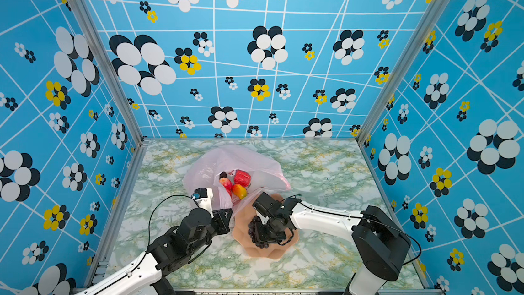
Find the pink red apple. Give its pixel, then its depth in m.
(225, 182), 0.996 m
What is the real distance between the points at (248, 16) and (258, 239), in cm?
77.7
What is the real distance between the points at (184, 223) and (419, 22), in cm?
104.5
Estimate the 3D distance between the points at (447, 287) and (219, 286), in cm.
75.1
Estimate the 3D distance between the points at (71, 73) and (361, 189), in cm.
121.1
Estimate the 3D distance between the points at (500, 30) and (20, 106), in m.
1.25
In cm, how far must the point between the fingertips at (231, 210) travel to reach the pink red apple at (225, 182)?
24.9
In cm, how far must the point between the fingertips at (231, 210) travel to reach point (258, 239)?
13.4
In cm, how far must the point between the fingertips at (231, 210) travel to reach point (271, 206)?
13.6
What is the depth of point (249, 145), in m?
1.20
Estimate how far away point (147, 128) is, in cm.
121.9
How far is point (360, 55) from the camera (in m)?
0.93
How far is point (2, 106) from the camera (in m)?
0.54
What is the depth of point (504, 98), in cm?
59.9
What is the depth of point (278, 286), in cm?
79.0
